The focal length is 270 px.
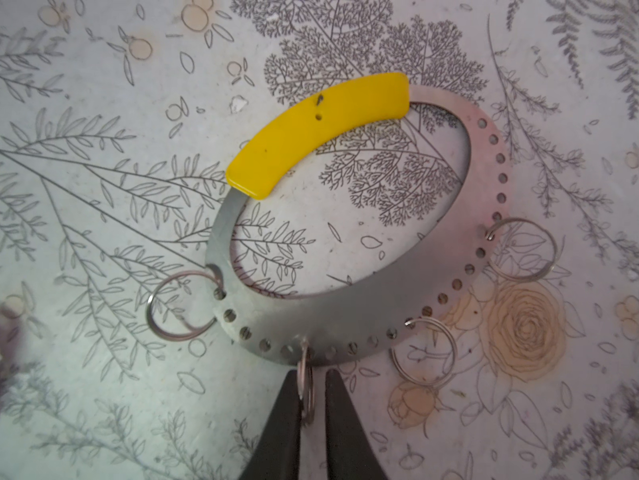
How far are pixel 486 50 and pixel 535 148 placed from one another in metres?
0.047

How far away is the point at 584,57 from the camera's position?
130mm

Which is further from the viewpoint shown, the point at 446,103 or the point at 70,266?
the point at 446,103

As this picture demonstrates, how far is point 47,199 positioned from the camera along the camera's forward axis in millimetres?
92

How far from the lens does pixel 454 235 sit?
0.111 m

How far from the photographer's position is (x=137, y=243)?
9.6 centimetres

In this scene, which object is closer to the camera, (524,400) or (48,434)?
(48,434)

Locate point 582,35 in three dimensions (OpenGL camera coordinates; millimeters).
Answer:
(126, 92, -130)

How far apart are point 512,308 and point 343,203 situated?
0.271 ft

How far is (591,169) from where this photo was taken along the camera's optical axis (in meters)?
0.126

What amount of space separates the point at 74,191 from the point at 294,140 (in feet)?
0.266

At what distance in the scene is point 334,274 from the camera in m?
0.106

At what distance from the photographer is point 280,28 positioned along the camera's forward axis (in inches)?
4.29

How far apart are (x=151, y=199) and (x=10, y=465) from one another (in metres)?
0.092

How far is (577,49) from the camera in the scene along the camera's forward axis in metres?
0.129

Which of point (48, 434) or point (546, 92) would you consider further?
point (546, 92)

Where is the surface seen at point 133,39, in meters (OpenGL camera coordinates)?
(-0.072, 0.073, -0.100)
